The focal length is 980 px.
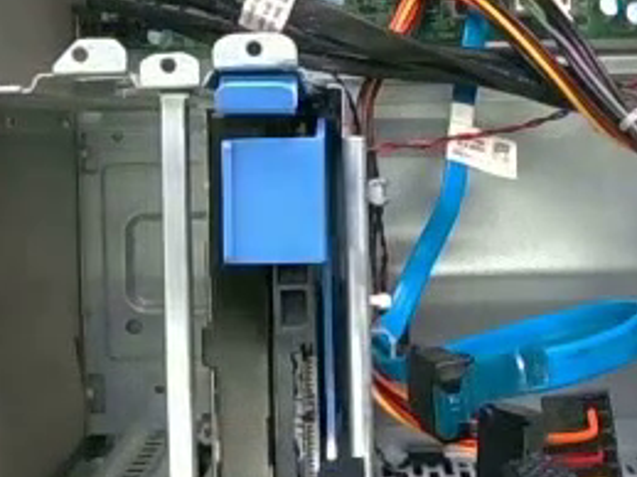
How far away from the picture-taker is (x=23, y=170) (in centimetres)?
29.7

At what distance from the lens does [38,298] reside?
0.308 m

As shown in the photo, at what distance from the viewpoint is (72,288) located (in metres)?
0.349

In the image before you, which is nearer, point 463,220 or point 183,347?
point 183,347

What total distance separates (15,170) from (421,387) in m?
0.138

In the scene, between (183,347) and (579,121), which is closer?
(183,347)

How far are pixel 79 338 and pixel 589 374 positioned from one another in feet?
0.649

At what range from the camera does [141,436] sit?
1.132 feet

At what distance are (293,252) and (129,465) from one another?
0.453 feet

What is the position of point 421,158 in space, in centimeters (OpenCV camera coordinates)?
(3.8, -3.0, 35.6)

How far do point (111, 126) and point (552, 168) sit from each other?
16.2cm

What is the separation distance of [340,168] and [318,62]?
0.247 feet

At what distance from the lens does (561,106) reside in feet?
0.951

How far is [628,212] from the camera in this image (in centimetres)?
35.8

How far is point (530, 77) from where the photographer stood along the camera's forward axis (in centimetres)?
29.0

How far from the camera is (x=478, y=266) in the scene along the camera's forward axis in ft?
1.190

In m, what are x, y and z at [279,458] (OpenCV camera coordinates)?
(-0.008, 0.046, 0.216)

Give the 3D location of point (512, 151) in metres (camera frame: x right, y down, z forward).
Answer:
(0.061, -0.027, 0.301)

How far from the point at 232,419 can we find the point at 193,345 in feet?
0.058

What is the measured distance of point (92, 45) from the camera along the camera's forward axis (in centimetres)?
20.1
